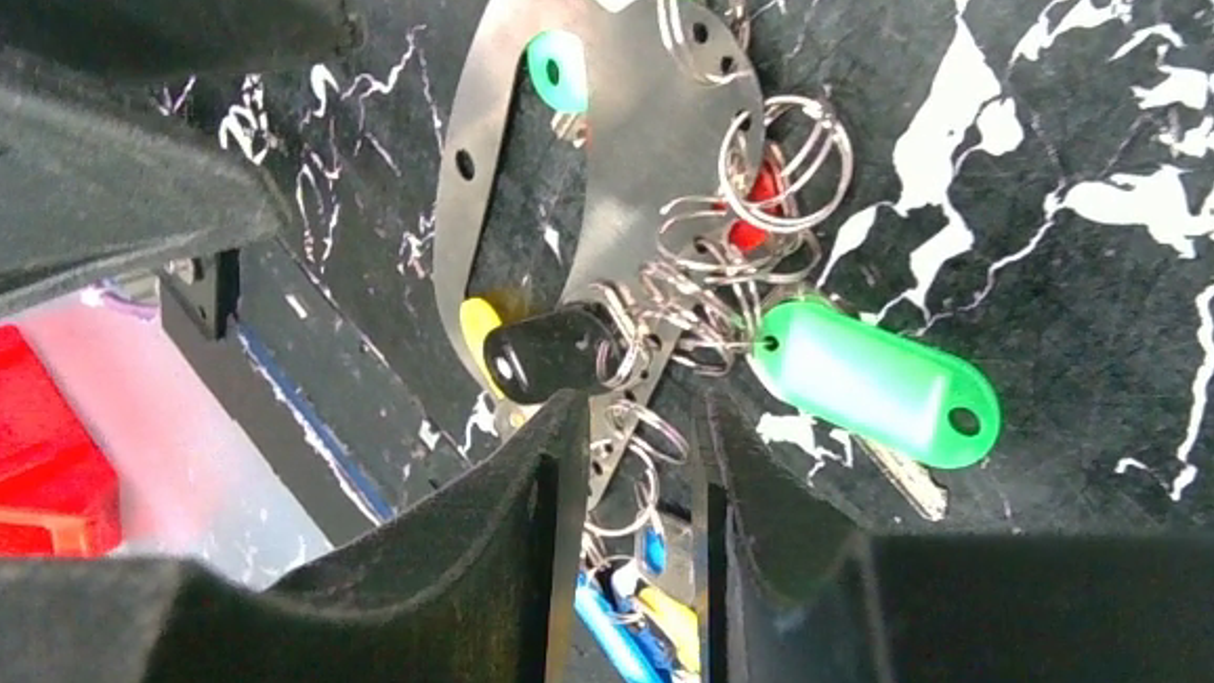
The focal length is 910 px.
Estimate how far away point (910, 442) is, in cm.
16.2
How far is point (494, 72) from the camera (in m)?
0.21
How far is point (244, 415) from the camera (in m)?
0.39
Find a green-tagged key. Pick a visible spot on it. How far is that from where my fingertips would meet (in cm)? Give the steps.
Where the fingertips would meet: pixel (634, 409), depth ≈ 14.9 cm
Green-tagged key: pixel (868, 381), depth ≈ 16.4 cm
Ahead = object depth - fingertip depth = 16.4 - 14.9 = 1.5 cm
Right of the fingertips ≈ 4.1 cm
Down from the fingertips ≈ -0.3 cm
Distance = sqrt(ahead^2 + right^2 + down^2) = sqrt(1.5^2 + 4.1^2 + (-0.3)^2) = 4.4 cm
